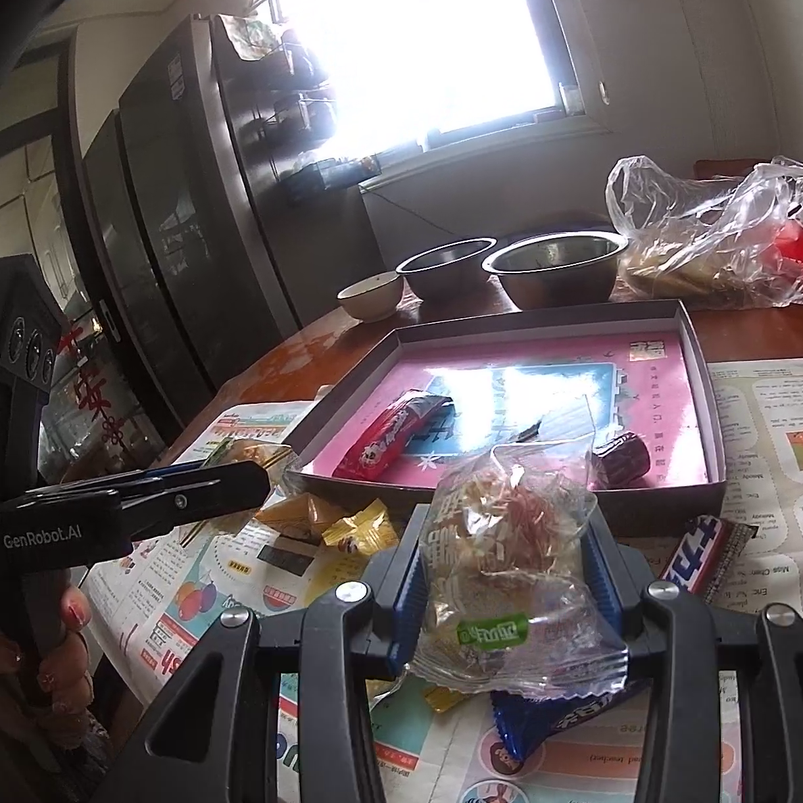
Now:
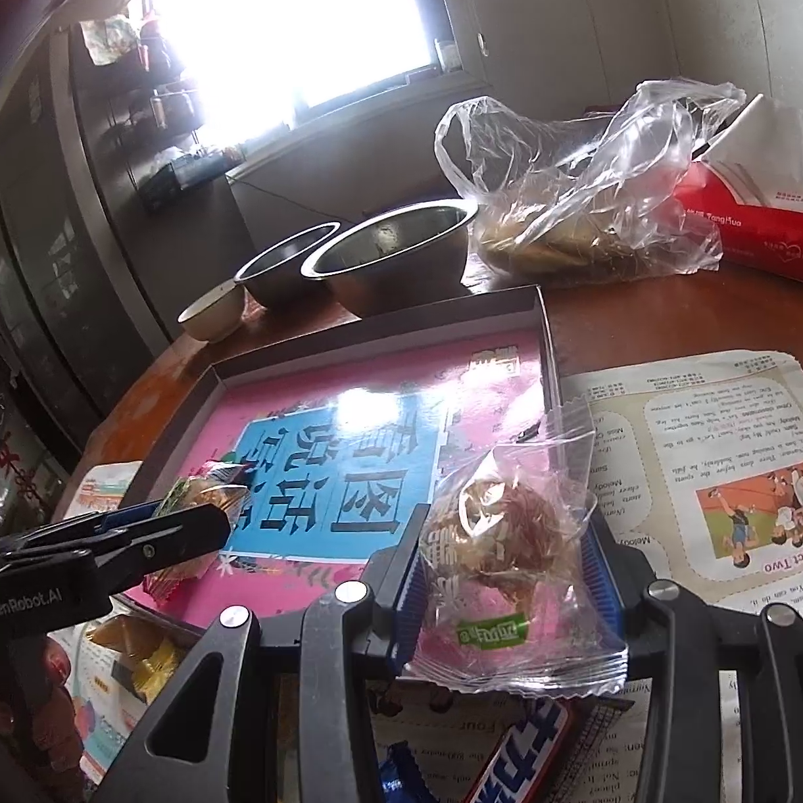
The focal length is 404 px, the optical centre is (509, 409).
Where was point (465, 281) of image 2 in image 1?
[612, 295]
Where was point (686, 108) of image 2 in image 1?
[784, 179]
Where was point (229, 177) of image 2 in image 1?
[362, 187]
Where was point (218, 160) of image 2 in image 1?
[357, 168]
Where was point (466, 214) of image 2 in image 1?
[617, 244]
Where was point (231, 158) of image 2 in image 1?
[369, 168]
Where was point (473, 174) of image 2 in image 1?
[626, 214]
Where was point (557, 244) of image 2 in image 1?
[688, 275]
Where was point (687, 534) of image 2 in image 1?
[781, 455]
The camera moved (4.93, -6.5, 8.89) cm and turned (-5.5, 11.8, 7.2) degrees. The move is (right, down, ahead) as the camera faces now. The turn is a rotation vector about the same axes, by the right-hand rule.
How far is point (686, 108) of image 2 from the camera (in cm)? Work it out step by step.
Match in image 1: (784, 179)
Lens distortion: too large to triangulate
Depth: about 18.8 cm
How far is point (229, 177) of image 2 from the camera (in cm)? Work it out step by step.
Match in image 1: (362, 187)
Lens distortion: too large to triangulate
Depth: about 95.1 cm
